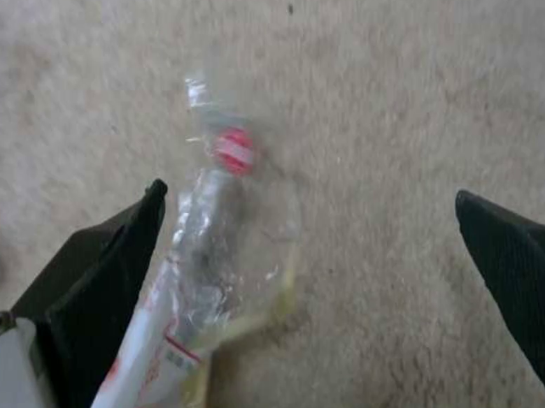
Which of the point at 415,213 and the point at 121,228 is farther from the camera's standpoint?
the point at 415,213

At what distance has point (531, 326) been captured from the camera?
0.083 meters

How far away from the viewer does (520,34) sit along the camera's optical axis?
0.656ft

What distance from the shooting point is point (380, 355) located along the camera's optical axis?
136 mm

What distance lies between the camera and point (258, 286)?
0.479 ft

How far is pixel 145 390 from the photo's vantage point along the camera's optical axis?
0.116 metres

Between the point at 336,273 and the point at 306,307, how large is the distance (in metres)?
0.018

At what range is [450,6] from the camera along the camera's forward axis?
0.692 ft

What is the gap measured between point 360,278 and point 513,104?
0.120m

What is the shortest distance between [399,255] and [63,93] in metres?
0.184

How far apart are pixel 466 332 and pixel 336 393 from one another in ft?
0.191

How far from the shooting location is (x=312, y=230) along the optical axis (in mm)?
156

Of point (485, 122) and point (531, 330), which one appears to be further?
point (485, 122)

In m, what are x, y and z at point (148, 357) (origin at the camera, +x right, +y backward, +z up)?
(-0.043, -0.119, -0.040)

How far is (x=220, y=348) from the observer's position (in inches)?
5.39

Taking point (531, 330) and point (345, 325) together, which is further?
point (345, 325)

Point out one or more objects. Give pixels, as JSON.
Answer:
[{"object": "clear wrapper", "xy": [220, 249]}]

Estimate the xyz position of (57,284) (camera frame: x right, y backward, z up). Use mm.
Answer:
(-47, -77, -13)
